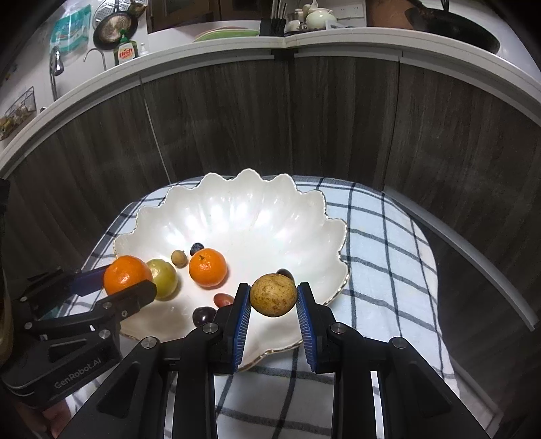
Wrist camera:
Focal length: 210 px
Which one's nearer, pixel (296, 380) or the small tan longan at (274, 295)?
The small tan longan at (274, 295) is closer to the camera.
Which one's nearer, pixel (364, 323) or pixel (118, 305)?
Pixel (118, 305) is closer to the camera.
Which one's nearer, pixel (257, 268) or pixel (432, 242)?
Pixel (257, 268) is closer to the camera.
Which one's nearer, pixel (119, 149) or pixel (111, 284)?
Pixel (111, 284) is closer to the camera.
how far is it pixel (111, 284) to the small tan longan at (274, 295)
Estimated: 12.6 centimeters.
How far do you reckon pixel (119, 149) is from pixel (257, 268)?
Close to 48.6 centimeters.
